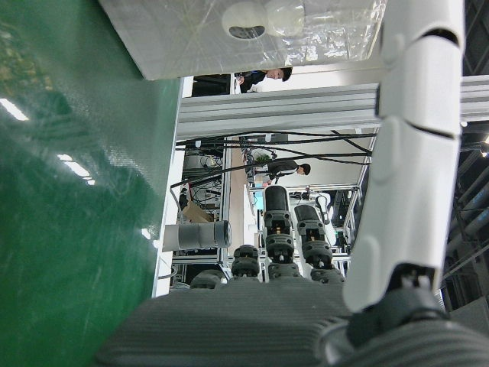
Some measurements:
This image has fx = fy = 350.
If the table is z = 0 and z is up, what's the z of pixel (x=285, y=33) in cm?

10

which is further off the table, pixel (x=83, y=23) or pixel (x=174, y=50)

pixel (x=174, y=50)

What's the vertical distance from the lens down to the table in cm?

9

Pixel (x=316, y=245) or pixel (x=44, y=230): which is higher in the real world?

pixel (x=316, y=245)

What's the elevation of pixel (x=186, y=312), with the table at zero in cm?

7

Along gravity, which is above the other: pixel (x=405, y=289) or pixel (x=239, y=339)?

pixel (x=405, y=289)

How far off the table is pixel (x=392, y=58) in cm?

12

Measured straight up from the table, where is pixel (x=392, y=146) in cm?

12

